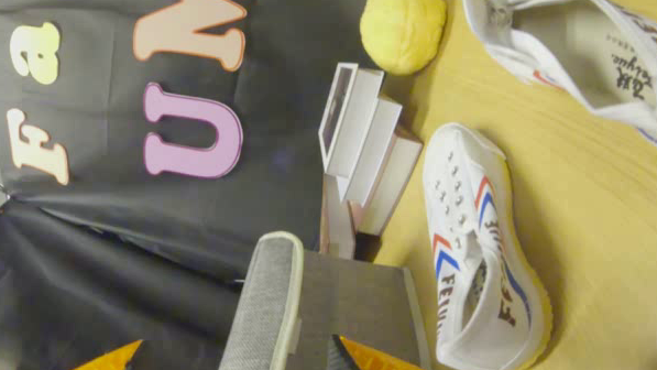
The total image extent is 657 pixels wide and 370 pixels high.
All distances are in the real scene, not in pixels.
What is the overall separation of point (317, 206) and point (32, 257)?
1104 millimetres

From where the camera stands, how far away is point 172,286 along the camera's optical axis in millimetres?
1109

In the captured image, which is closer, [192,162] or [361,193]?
[361,193]

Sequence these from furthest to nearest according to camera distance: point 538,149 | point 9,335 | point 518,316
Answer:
point 9,335 → point 538,149 → point 518,316

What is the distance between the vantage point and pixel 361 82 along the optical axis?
0.485m

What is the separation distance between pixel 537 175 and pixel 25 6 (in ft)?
4.699

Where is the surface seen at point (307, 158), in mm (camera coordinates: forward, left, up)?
(1080, 61, 93)

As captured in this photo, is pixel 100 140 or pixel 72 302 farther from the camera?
pixel 100 140

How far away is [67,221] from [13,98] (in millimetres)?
657

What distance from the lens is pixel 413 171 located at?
50.6 centimetres

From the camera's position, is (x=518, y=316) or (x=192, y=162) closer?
(x=518, y=316)

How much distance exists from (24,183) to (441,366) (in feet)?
5.611

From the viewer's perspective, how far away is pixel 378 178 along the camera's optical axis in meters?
0.520

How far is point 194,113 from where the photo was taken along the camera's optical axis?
39.81 inches

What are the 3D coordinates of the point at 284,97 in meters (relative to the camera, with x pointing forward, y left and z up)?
(0.981, 0.115, 0.282)

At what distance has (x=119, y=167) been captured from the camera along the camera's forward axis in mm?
1127

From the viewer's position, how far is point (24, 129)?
102.8 centimetres

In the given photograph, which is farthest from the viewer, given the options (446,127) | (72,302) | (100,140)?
(100,140)

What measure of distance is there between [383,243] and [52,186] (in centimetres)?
139.4

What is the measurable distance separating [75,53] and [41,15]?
0.741 ft

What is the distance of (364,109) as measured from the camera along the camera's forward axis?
0.497m

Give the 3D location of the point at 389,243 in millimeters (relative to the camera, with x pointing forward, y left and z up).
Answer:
(514, -90, -95)

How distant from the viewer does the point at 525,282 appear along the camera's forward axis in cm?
18.7
